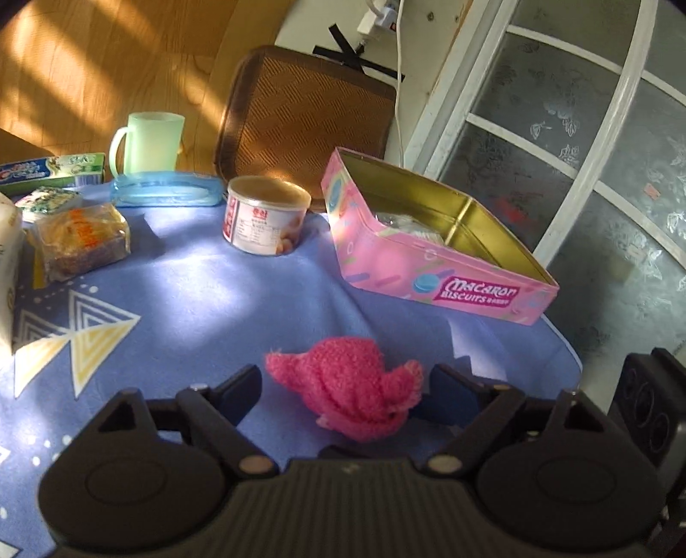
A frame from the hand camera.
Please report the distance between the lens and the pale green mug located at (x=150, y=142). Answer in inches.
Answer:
12.2 in.
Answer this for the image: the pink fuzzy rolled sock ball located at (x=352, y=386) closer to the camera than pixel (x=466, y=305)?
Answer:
Yes.
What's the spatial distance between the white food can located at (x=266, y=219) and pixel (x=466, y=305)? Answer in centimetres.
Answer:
24.0 cm.
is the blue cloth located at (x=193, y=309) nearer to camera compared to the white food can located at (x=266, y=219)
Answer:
Yes.
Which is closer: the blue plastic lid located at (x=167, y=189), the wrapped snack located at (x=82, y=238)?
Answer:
The wrapped snack.
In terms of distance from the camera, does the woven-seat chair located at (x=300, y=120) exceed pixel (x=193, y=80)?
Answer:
Yes.
